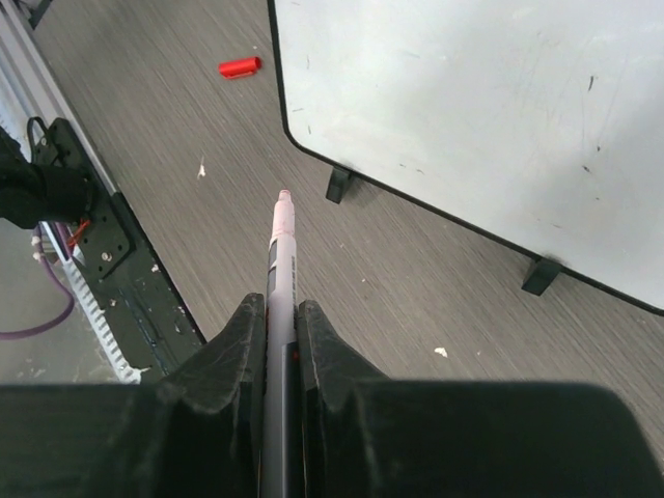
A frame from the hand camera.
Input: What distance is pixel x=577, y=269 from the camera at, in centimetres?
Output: Close to 29.5 centimetres.
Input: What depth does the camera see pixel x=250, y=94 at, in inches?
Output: The camera is 16.5 inches from pixel x=250, y=94.
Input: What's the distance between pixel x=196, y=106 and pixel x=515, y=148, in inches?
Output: About 12.4 inches apart.
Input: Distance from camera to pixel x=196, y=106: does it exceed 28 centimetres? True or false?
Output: true
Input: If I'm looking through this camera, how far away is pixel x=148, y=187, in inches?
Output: Somewhere near 18.5 inches.
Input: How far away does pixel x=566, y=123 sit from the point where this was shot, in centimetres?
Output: 23.0 centimetres from the camera.
